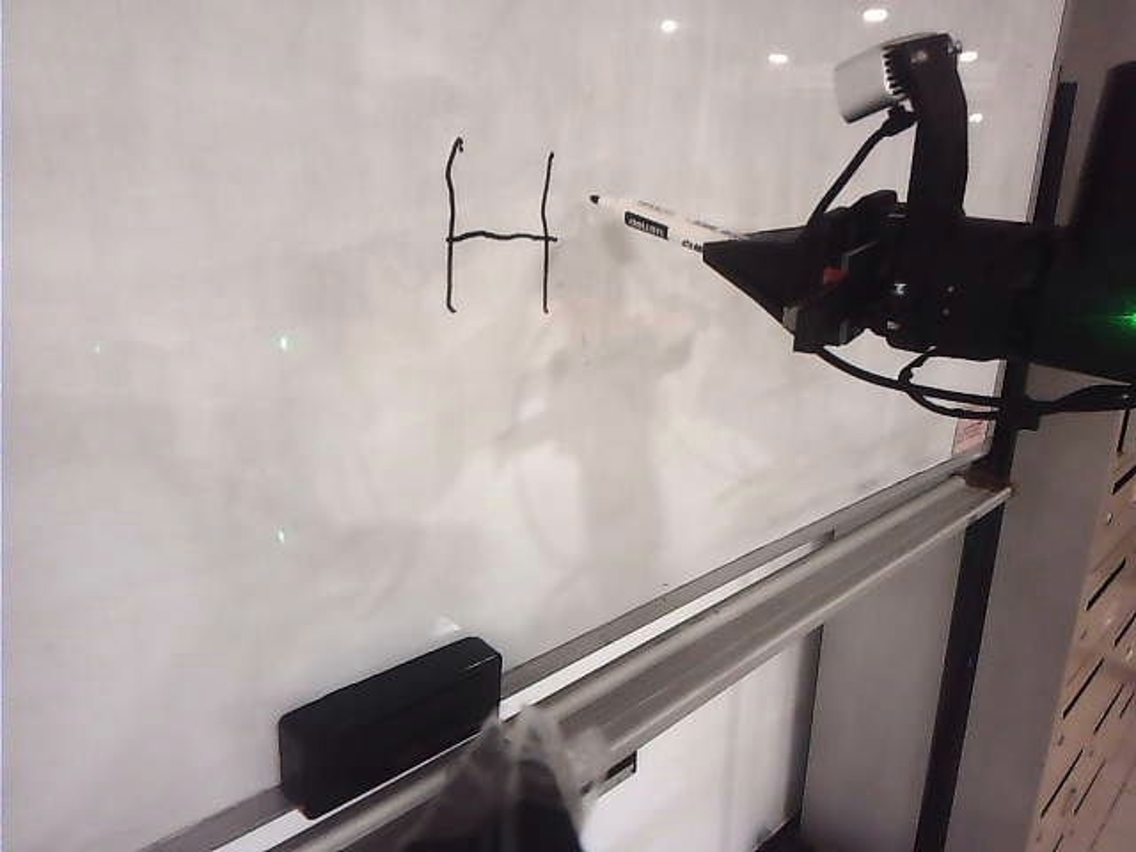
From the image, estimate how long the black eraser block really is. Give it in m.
Approx. 0.129 meters
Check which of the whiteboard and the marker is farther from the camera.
The marker
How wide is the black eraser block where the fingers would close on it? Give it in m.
Approx. 0.054 meters
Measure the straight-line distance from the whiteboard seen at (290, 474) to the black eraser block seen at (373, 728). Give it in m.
Approx. 0.143 meters
